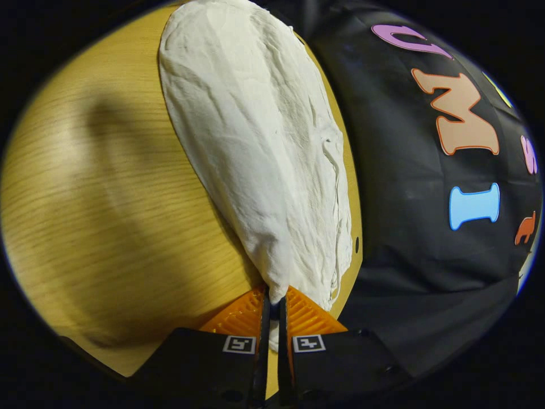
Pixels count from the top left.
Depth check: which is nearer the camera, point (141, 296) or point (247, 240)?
point (141, 296)
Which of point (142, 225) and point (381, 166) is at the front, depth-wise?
point (142, 225)
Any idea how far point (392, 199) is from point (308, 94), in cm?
57
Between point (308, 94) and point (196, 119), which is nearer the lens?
point (196, 119)
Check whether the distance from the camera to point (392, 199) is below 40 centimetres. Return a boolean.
False
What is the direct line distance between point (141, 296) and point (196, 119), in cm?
11
